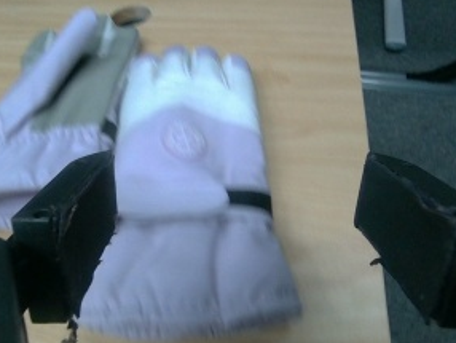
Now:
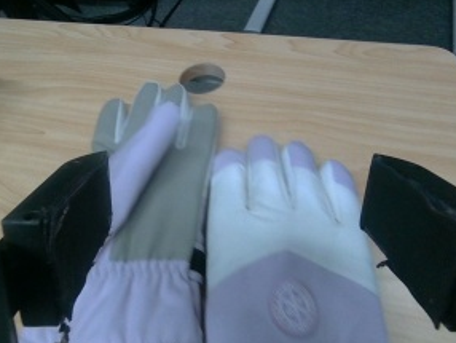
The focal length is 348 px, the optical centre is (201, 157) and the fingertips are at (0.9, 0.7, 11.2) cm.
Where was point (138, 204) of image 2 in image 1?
[59, 92]
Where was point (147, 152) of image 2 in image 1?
[67, 47]
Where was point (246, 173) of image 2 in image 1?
[157, 66]
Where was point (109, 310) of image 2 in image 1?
[24, 161]
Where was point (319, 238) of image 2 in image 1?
[213, 98]
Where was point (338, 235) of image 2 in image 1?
[230, 96]
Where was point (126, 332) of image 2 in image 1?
[37, 171]
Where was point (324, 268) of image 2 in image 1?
[216, 119]
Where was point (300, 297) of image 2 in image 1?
[191, 133]
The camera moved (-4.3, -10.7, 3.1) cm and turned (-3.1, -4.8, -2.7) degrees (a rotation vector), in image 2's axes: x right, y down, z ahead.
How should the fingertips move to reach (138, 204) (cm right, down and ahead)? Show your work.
Match in image 1: (59, 92)
Lens distortion: small
Corrected for the turn = (59, 92) rotated by (3.1, 4.8, 2.7) degrees = (94, 69)
Disparity in y = 69 - 204 = -135 px
Pixels from centre = 69 - 157 = -88 px
Depth = (focal length * move down - pixels from centre * move ahead) / disparity = (348 * (-10.7) - (-88) * 3.1) / (-135) = (-3723.6 - (-272.8)) / (-135) = -3450.8 / (-135) = 25.6 cm
Right of the camera = (x - centre x) * depth / focal length = (138 - 201) * 25.6 / 348 = -4.6 cm
Down from the camera = (y - centre y) * depth / focal length = (204 - 157) * 25.6 / 348 = 3.5 cm
Offset = (right, down, depth) - fingertips = (-4.6, 3.5, 25.6) - (0.9, 0.7, 11.2) = (-5.5, 2.8, 14.4) cm
Between the fingers? no
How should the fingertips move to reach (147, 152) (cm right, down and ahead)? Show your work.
Match in image 1: (67, 47)
Lens distortion: small
Corrected for the turn = (67, 47) rotated by (3.1, 4.8, 2.7) degrees = (103, 24)
Disparity in y = 24 - 152 = -128 px
Pixels from centre = 24 - 157 = -133 px
Depth = (focal length * move down - pixels from centre * move ahead) / disparity = (348 * (-10.7) - (-133) * 3.1) / (-128) = (-3723.6 - (-412.3)) / (-128) = -3311.3 / (-128) = 25.9 cm
Right of the camera = (x - centre x) * depth / focal length = (147 - 201) * 25.9 / 348 = -4.0 cm
Down from the camera = (y - centre y) * depth / focal length = (152 - 157) * 25.9 / 348 = -0.4 cm
Offset = (right, down, depth) - fingertips = (-4.0, -0.4, 25.9) - (0.9, 0.7, 11.2) = (-4.9, -1.1, 14.7) cm
Between the fingers? no
